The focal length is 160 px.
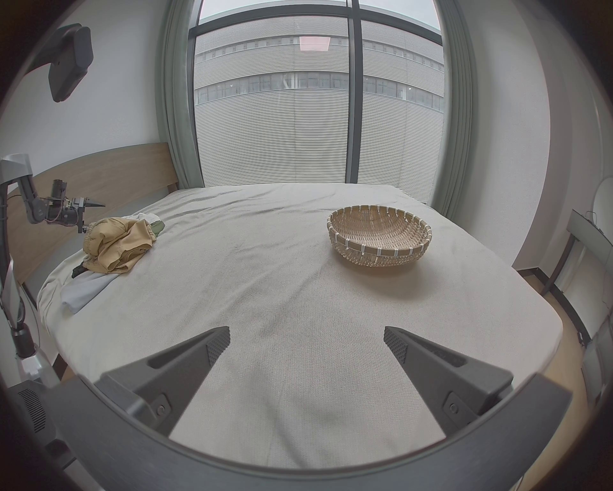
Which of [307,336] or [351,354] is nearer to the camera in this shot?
[351,354]

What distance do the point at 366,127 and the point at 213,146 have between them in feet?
4.416

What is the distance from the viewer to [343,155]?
132.9 cm

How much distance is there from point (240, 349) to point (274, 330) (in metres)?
0.060

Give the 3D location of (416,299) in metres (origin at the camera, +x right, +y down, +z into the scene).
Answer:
(0.219, 0.105, 0.281)

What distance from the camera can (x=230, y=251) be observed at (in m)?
0.441

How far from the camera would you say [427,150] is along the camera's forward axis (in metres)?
1.150

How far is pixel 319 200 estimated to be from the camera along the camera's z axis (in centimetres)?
81.6

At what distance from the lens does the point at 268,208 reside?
2.386ft

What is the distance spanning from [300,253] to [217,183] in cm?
145.4

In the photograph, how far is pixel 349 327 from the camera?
0.799 feet

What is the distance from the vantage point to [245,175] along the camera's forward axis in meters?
1.410

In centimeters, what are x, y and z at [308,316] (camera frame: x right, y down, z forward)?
(0.5, 11.7, 26.5)

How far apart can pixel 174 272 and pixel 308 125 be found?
4.647 feet

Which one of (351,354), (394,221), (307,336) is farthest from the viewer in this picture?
(394,221)

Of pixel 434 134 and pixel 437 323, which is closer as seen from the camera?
pixel 437 323

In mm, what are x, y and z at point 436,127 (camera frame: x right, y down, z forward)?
(1171, -1059, 1027)

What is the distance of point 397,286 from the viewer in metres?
0.317

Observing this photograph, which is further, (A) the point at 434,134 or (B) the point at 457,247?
(A) the point at 434,134

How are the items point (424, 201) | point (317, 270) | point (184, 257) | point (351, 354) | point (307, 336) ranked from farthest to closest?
point (424, 201), point (184, 257), point (317, 270), point (307, 336), point (351, 354)

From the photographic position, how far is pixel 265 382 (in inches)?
6.82

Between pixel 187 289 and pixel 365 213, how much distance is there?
0.544 m

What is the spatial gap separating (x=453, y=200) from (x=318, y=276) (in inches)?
66.52
